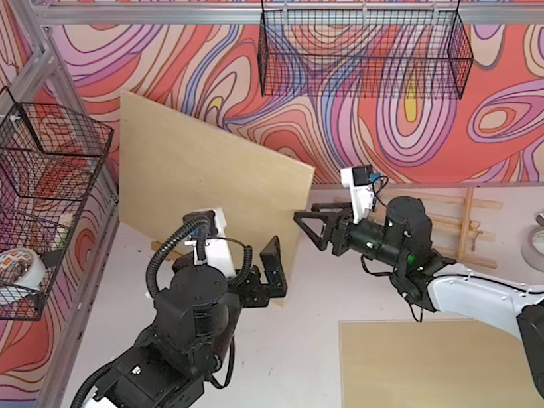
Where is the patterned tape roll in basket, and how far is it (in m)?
(25, 268), 0.726 m
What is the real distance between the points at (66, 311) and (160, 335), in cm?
67.3
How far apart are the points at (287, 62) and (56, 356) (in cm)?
76.8
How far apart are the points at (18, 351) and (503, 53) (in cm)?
108.9
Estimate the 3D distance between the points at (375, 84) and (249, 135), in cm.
31.7
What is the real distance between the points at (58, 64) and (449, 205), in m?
0.897
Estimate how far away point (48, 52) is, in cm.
93.7
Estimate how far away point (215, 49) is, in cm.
99.1
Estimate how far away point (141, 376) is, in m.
0.490
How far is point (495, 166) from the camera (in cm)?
123.1
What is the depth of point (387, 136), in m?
1.158
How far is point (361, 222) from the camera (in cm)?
79.5
